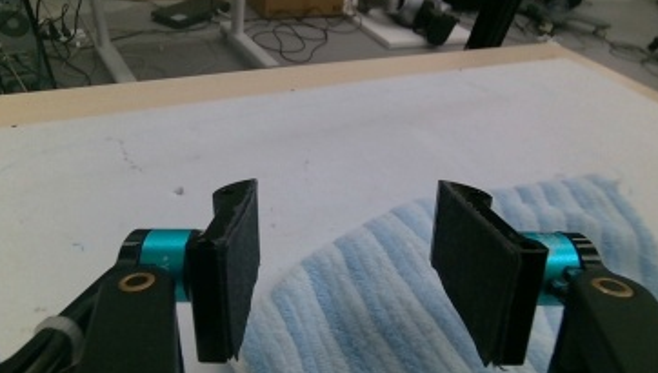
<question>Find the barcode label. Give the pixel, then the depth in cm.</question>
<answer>no barcode label in this image</answer>
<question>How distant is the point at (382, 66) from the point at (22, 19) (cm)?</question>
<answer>130.6 centimetres</answer>
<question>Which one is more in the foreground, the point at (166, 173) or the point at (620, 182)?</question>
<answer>the point at (166, 173)</answer>
